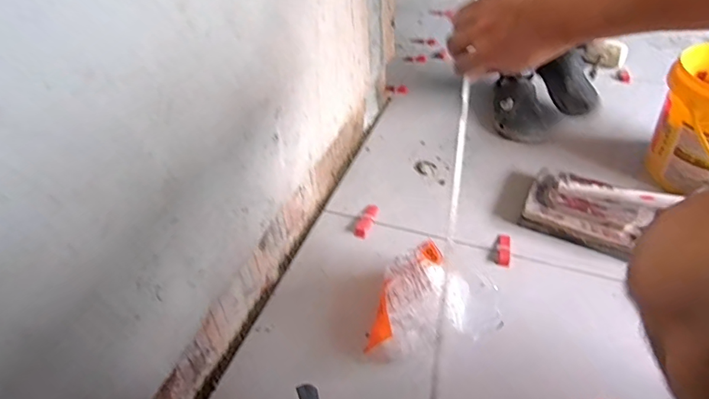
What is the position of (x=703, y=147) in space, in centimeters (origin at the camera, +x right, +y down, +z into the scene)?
(65.4, -9.7, 83.5)

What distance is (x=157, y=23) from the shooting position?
17.53 inches

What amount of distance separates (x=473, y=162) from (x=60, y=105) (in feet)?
2.749

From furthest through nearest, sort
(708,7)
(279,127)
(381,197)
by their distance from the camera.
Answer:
(381,197)
(279,127)
(708,7)

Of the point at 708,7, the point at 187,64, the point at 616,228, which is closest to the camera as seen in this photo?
the point at 708,7

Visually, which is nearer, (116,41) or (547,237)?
(116,41)

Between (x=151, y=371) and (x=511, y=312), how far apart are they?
0.566 m

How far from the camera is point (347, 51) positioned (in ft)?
2.934

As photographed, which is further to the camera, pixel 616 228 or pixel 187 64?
pixel 616 228

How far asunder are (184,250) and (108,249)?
0.356 feet

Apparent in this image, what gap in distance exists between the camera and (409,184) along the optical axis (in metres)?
0.999

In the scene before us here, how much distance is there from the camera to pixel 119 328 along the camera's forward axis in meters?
0.494

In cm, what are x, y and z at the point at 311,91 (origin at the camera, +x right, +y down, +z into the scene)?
(-7.0, -18.2, 77.7)

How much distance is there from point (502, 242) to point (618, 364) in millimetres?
270

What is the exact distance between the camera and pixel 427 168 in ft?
3.396

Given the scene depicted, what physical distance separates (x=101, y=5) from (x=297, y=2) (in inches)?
13.19

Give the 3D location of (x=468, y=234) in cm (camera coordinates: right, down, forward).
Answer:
(21.7, 6.6, 87.8)

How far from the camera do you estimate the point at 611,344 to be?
779 millimetres

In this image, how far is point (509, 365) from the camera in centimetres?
78.2

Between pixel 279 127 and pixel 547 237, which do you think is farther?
pixel 547 237

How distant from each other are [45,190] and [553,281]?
75.9 cm

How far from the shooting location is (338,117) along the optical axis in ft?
3.022

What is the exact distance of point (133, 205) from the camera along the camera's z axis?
0.472 meters
